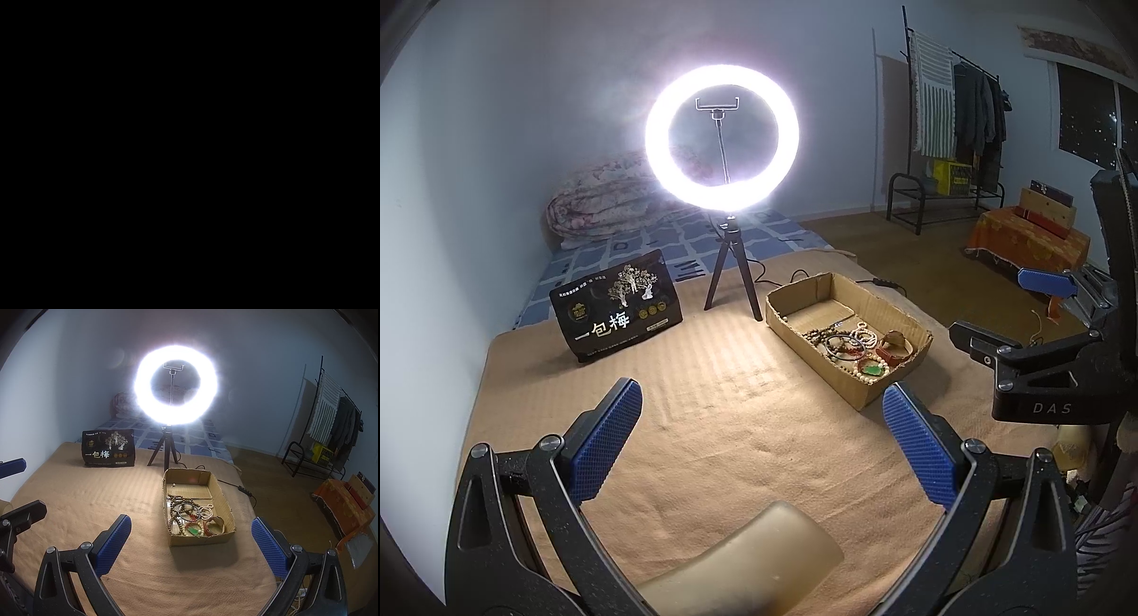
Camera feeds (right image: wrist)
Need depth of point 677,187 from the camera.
45.3 cm
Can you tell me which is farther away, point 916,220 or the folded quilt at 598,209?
point 916,220
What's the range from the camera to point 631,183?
105.5 cm
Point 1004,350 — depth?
10.8 cm
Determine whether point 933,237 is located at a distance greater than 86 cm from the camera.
yes
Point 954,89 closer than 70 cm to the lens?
no
